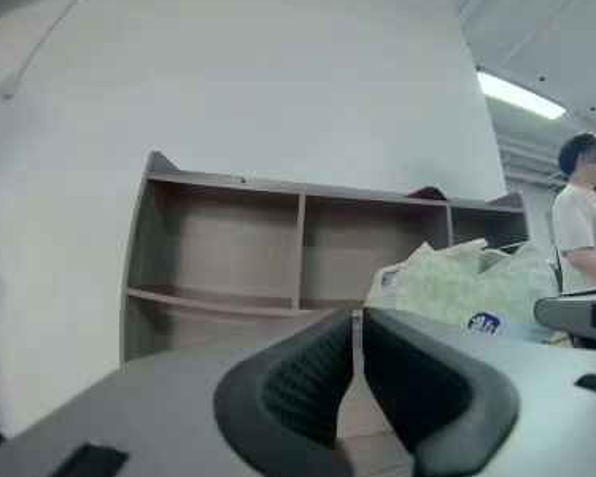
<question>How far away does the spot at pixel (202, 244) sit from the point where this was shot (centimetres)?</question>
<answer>Somewhere near 57.3 centimetres.</answer>
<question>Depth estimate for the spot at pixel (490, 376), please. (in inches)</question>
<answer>Estimated at 1.9 inches.</answer>
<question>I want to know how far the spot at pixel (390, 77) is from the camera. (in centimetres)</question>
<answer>66.5 centimetres, roughly.</answer>
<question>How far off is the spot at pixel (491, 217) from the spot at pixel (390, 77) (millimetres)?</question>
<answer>Straight line: 582 millimetres.</answer>
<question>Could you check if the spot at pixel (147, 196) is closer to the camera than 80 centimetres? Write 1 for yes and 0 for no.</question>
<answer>1</answer>
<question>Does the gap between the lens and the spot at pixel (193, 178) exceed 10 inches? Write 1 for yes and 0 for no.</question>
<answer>1</answer>
